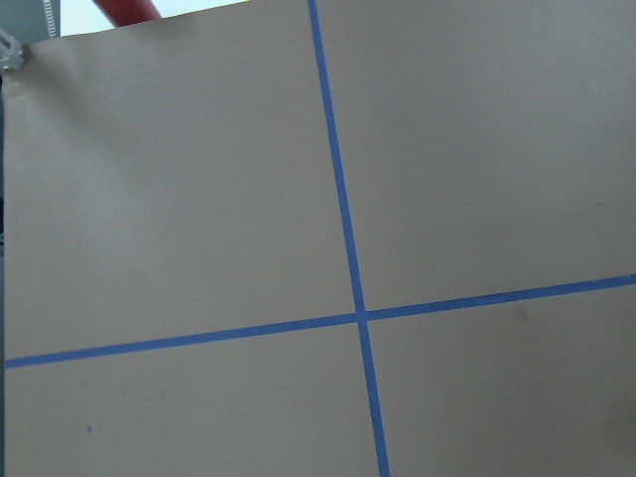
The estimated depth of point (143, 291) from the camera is 50.7 cm.
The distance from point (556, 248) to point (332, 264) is 22.8 cm.
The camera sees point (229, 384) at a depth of 47.7 cm.
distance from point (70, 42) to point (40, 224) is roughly 23.6 cm
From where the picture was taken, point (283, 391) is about 47.0 cm away.
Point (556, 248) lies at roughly 46.8 cm from the camera.
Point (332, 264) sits 49.0 cm from the camera.
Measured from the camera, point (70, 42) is 58.2 cm away.
